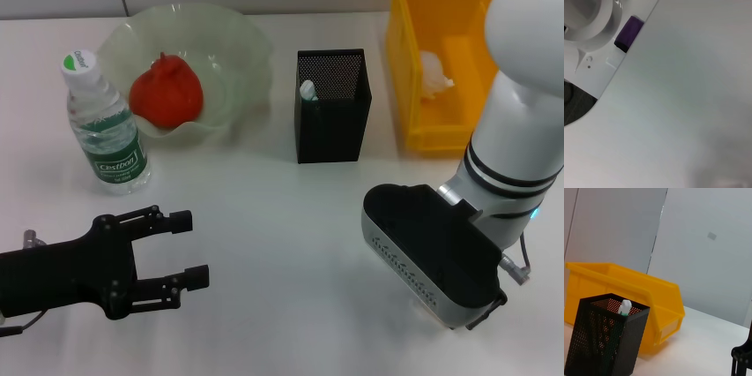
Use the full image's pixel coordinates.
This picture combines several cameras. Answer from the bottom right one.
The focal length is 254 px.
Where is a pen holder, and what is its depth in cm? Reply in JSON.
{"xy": [603, 339], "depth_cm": 33.0}
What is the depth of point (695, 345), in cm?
57.5
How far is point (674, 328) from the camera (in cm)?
53.8
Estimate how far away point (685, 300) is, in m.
0.96
